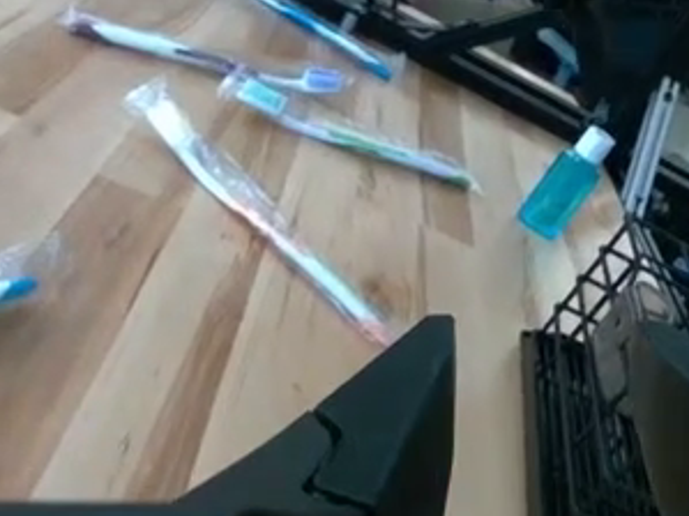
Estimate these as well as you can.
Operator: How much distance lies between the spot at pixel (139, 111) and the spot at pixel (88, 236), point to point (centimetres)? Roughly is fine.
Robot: 12cm
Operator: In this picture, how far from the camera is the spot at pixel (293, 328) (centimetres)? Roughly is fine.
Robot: 36cm
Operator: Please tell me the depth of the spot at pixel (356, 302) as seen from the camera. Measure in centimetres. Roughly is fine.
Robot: 39cm
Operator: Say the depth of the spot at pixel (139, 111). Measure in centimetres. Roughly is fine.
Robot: 45cm
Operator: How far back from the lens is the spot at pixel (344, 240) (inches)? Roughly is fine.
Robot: 17in
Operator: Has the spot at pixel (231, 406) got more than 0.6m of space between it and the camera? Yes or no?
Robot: no
